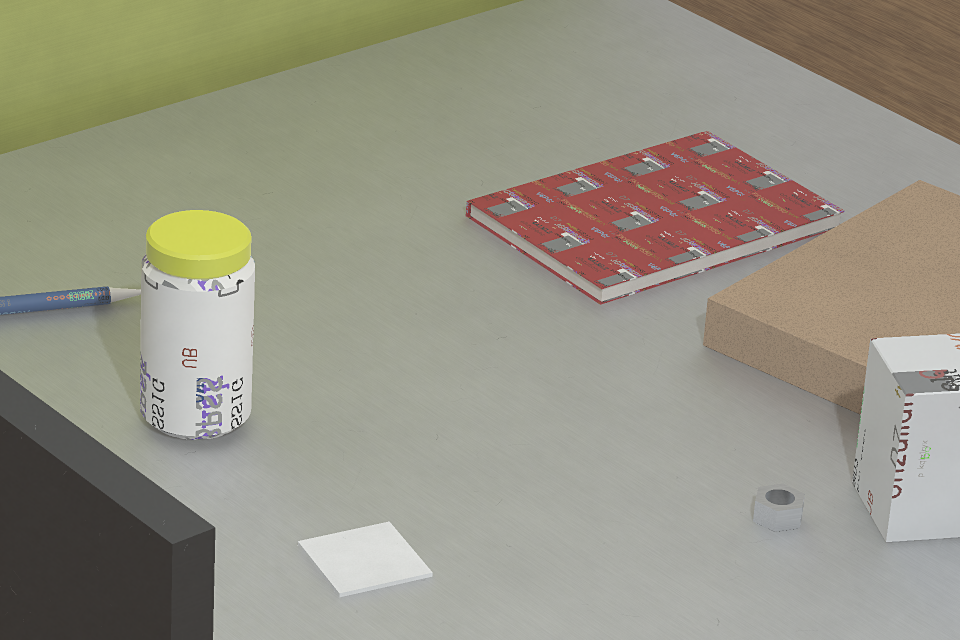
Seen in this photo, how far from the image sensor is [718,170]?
2.230 metres

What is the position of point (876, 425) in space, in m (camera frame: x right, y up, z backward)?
(0.216, -0.057, -1.871)

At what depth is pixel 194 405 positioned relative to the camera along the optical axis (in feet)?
6.242

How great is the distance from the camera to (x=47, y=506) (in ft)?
4.427

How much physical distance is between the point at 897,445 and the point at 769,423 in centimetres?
14.6

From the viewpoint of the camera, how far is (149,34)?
90.43 inches

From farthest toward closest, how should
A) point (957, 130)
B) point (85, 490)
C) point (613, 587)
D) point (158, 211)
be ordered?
point (957, 130), point (158, 211), point (613, 587), point (85, 490)

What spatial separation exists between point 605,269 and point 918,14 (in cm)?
231.4

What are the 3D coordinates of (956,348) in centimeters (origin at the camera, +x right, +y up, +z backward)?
(25.9, -1.5, -186.8)

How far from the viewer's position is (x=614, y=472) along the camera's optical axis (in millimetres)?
1915

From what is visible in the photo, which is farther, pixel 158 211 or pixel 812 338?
pixel 158 211

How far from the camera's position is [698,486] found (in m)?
1.907

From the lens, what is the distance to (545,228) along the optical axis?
2.144 m

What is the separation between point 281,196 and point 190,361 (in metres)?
0.317

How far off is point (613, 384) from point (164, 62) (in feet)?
1.566

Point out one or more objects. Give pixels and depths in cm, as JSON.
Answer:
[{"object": "tile", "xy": [364, 559], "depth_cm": 181.8}, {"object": "jar", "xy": [197, 324], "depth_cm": 187.8}]

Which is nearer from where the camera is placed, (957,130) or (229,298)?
(229,298)

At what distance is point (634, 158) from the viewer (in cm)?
223.8
